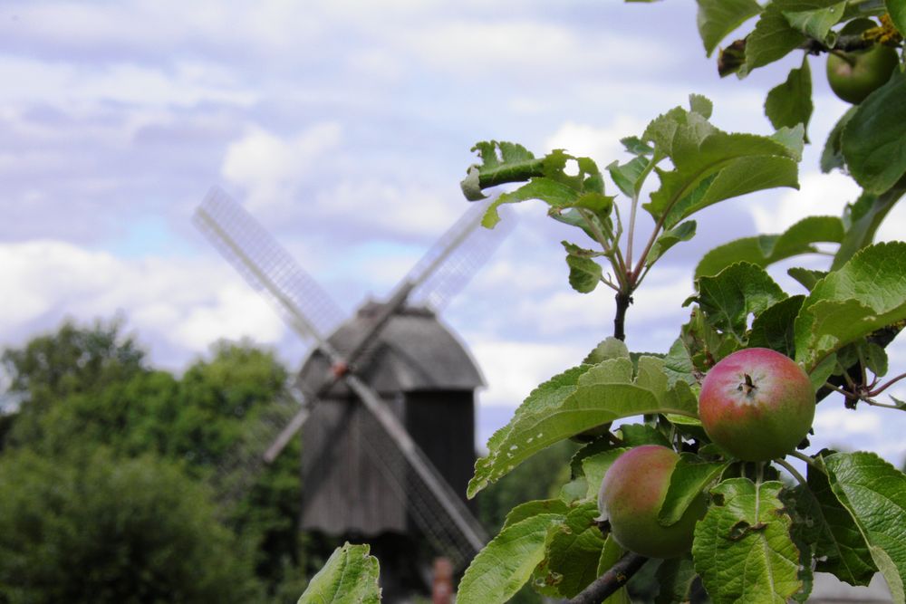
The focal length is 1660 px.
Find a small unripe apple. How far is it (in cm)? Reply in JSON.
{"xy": [756, 404], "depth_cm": 71.0}
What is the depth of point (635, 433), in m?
0.798
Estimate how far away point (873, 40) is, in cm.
110.3
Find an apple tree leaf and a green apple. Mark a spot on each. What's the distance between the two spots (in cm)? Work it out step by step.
Apple tree leaf: pixel (580, 411), depth ≈ 75.1 cm
Green apple: pixel (645, 503), depth ≈ 74.2 cm
Gap in the image plane ≈ 5.0 cm
Depth gap = 75.1 − 74.2 = 0.9 cm
Distance = √(gap in the image plane² + depth gap²) = √(5.0² + 0.9²) = 5.1 cm
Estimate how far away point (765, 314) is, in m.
0.782
